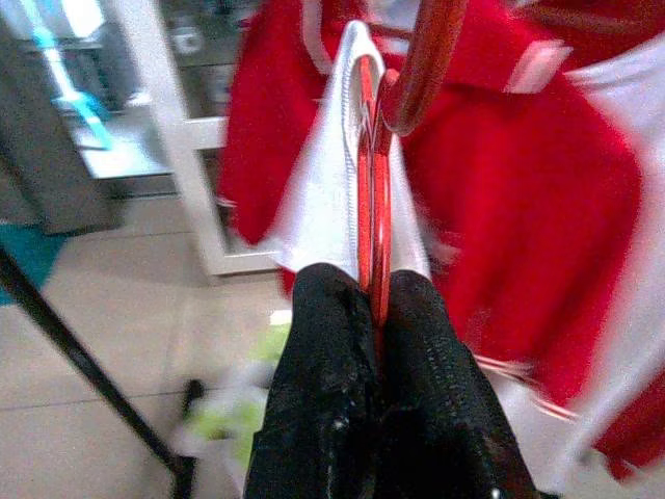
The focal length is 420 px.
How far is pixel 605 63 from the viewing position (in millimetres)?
246

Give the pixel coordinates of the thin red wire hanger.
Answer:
(372, 198)

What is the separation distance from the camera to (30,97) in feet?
3.20

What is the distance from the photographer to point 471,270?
28.7 cm

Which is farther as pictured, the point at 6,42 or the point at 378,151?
the point at 6,42

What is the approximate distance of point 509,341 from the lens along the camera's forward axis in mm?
289

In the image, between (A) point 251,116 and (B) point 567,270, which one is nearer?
(B) point 567,270

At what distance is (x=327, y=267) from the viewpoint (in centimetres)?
8.8

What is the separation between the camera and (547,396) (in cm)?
28.1

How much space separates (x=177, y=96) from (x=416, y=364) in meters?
0.83

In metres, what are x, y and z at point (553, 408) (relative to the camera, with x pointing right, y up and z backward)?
(0.146, -0.110, -0.281)

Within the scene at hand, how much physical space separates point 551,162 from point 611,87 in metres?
0.07

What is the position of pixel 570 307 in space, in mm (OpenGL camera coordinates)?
(141, -38, -251)

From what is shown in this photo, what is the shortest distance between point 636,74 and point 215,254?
0.96 meters

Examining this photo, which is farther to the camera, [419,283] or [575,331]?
[575,331]

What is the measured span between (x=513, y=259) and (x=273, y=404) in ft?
0.79

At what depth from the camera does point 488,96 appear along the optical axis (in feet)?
0.76

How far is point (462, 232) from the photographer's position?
27.5 centimetres
